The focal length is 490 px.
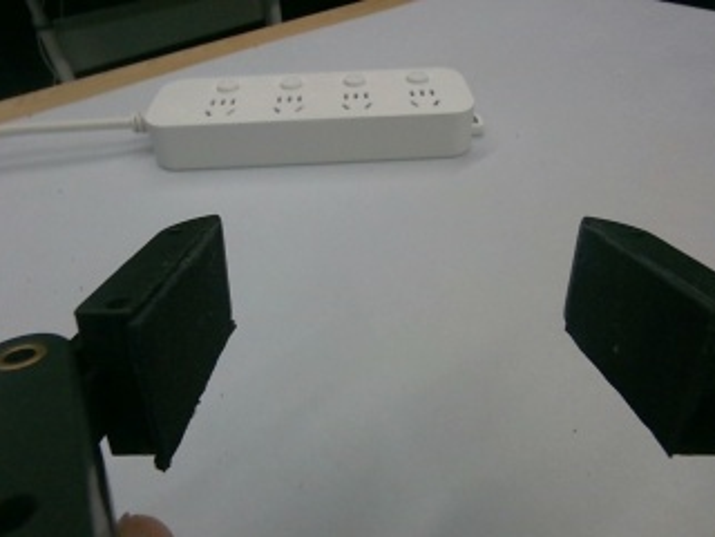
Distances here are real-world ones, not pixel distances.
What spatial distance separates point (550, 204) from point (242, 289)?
176 mm

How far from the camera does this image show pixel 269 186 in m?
0.298

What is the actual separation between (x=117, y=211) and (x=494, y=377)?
228mm

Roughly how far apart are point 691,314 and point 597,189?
0.764 ft

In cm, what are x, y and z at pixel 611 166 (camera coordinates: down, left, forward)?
(-6.3, -15.8, 29.8)

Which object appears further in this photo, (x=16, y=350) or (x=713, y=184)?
(x=713, y=184)

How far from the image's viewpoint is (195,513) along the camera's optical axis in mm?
162

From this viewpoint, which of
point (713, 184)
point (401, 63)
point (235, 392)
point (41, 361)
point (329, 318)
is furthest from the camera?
point (401, 63)

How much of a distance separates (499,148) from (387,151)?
7.6 cm

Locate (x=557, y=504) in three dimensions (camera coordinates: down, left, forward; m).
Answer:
(0.078, -0.066, 0.158)

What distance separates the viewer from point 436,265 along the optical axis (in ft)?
0.796

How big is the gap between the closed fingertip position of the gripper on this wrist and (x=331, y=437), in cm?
9.9

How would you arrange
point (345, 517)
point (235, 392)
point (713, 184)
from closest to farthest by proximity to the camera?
1. point (345, 517)
2. point (235, 392)
3. point (713, 184)

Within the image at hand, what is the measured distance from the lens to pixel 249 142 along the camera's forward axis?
297 mm

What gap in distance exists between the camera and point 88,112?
0.379 m

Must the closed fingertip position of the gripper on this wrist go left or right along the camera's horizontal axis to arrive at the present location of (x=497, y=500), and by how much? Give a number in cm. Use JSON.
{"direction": "right", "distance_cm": 4.0}

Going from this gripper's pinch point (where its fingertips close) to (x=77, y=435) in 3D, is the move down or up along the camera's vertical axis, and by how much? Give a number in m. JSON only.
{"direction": "down", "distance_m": 0.024}

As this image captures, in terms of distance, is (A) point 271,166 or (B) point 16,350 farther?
(A) point 271,166

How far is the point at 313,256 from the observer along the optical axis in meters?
0.251

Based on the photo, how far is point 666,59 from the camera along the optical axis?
0.413 m

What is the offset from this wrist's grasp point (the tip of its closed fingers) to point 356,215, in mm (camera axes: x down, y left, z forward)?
(-25, 7, 167)

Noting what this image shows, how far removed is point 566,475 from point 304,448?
0.092 meters

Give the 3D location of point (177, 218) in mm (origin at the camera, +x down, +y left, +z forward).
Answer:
(-29, 102, 277)

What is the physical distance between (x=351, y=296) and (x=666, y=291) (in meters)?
0.160

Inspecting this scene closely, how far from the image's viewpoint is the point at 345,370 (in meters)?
0.200

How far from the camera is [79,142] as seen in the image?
345mm

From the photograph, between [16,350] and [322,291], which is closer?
[16,350]
